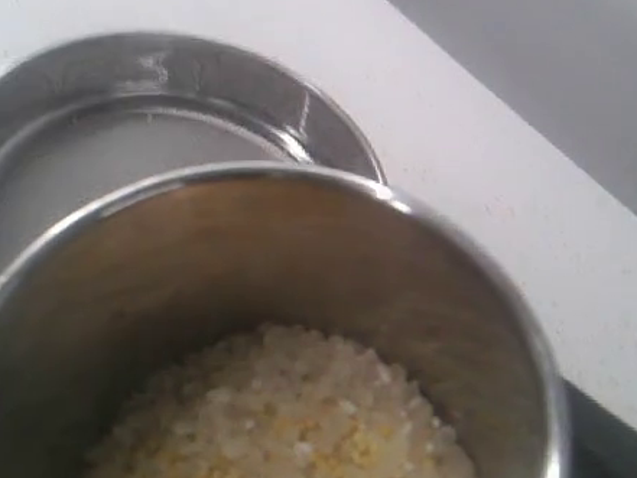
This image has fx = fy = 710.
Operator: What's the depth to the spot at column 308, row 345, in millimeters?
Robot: 113
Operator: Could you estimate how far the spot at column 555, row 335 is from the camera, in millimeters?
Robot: 419
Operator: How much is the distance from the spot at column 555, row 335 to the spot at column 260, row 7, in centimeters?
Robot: 31.8
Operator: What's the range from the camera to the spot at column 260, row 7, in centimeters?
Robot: 54.1
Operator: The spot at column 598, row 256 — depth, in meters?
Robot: 0.469
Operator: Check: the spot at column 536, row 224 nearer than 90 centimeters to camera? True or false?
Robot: true
